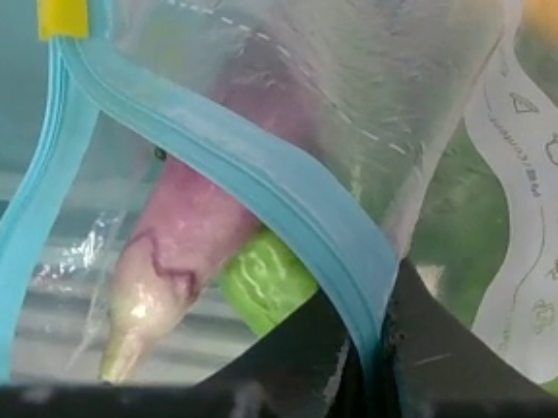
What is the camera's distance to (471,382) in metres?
0.088

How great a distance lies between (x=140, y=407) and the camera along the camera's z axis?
0.145ft

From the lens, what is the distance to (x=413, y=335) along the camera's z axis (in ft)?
0.349

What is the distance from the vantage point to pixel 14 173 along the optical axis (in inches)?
19.13

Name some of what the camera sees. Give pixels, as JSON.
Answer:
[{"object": "teal zipper strip", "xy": [254, 180]}, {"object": "pale green cucumber", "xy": [270, 283]}, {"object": "purple eggplant", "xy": [202, 225]}]
